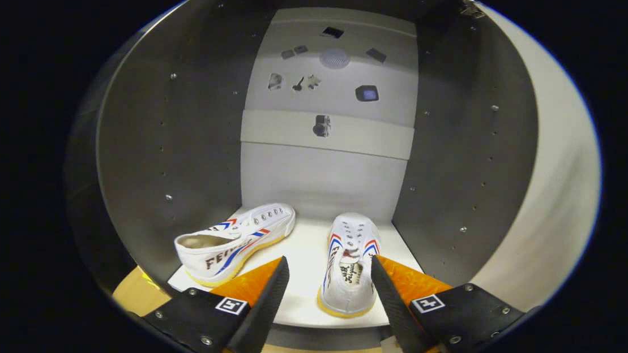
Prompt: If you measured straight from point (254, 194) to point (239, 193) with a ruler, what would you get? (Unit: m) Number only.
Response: 0.032

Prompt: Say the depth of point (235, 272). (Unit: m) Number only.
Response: 0.169

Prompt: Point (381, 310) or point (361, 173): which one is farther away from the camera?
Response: point (361, 173)

